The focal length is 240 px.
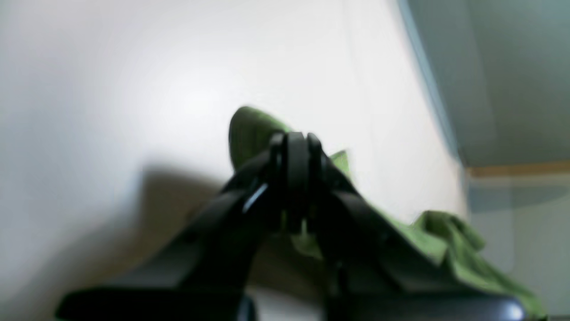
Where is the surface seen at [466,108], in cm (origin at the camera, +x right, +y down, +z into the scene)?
(46.2, -14.4, 63.1)

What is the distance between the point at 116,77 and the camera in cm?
14.6

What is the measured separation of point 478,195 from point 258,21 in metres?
0.860

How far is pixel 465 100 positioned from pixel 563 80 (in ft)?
0.577

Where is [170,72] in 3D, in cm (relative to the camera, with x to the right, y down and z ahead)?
(-8.5, -6.4, 17.1)

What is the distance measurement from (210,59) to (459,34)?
572mm

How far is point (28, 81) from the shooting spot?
0.389ft

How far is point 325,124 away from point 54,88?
232 millimetres

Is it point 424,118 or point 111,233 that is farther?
point 424,118

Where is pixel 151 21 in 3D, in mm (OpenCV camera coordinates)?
(-97, -99, 167)

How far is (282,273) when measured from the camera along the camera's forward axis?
0.214 m

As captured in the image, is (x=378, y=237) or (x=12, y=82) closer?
(x=378, y=237)

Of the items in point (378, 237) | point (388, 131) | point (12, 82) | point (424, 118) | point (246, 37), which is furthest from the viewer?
point (424, 118)

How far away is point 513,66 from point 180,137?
0.695 metres

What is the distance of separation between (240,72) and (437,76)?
1.907 ft

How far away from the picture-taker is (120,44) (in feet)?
0.497

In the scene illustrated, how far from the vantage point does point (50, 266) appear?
0.114 meters

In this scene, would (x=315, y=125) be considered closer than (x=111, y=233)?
No

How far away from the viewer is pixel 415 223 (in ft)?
1.400

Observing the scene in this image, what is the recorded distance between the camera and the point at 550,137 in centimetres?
59.7

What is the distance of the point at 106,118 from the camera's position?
0.140 metres

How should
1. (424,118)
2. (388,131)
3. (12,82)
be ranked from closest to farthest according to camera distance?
1. (12,82)
2. (388,131)
3. (424,118)

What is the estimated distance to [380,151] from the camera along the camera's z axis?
1.222 feet
